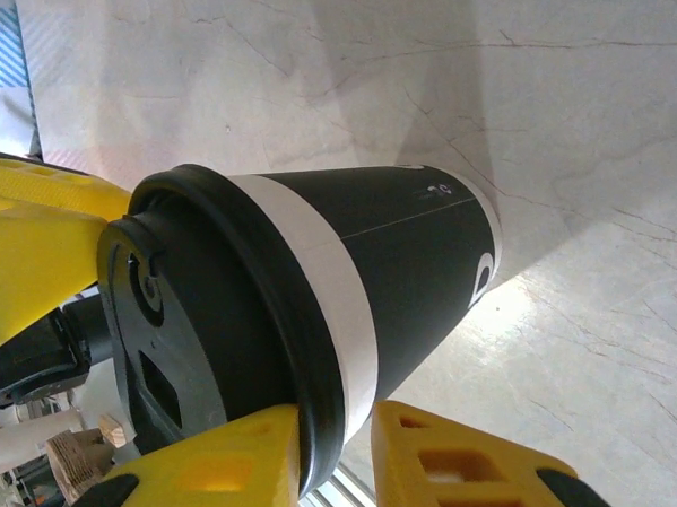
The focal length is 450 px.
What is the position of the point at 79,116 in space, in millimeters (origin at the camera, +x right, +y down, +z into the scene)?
(-253, -134, 426)

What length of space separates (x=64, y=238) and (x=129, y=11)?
10.55 inches

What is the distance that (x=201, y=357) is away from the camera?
87mm

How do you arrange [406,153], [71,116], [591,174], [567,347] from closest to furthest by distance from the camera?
1. [591,174]
2. [567,347]
3. [406,153]
4. [71,116]

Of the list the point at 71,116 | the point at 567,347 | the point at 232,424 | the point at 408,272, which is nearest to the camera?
the point at 232,424

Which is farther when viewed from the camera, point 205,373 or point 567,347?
point 567,347

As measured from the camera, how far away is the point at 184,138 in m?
0.31

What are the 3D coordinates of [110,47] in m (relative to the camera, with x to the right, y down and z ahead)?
(-0.180, -0.162, 0.345)

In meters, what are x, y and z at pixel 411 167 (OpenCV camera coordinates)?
(0.028, -0.033, 0.170)

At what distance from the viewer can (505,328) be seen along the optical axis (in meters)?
0.18

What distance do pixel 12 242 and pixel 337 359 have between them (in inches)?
3.30

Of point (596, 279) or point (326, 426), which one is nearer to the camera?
point (326, 426)

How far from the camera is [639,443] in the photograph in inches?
6.25

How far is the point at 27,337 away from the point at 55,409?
25.06 inches

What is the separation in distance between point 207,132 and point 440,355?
199 mm

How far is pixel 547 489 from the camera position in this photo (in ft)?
0.19

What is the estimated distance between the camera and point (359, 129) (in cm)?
20.3

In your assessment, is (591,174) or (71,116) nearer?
(591,174)

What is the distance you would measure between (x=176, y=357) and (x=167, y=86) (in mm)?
262

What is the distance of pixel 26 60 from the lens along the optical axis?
0.48 meters

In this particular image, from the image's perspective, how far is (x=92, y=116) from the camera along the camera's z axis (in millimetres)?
406

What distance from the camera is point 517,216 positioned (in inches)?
6.54

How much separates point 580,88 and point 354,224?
3.56 inches
